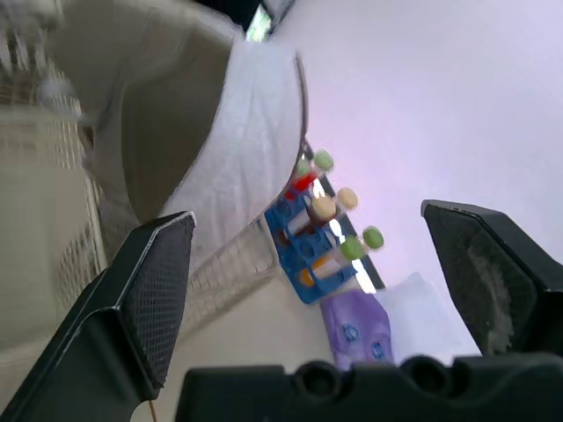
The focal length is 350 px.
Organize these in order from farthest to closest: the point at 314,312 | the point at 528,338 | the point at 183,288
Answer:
the point at 314,312 > the point at 183,288 > the point at 528,338

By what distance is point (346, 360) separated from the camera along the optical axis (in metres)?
0.439

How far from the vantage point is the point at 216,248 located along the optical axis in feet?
0.420

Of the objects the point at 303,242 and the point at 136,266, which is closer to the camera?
the point at 136,266

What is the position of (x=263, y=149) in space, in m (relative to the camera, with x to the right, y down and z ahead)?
(-0.007, -0.020, 0.118)

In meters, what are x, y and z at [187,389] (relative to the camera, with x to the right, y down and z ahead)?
(-0.014, 0.027, 0.051)

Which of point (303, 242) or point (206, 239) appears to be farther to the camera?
point (303, 242)

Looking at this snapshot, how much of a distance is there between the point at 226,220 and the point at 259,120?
3.7cm

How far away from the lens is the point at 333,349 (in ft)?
1.551

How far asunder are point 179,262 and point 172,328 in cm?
1.7

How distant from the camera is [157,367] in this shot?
0.071 m

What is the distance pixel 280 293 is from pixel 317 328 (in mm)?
75

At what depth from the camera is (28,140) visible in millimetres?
373

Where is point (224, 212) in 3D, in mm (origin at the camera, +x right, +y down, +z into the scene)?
(-20, 1, 121)

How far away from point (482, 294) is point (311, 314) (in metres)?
0.451

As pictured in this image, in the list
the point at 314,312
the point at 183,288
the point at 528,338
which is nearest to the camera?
the point at 528,338

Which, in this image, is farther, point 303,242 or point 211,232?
point 303,242

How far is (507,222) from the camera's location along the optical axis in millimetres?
76

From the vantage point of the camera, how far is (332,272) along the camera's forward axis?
1.591 feet

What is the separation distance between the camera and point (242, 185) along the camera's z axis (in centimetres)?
11.9

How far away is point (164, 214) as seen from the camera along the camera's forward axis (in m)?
0.116

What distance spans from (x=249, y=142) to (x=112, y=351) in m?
0.075
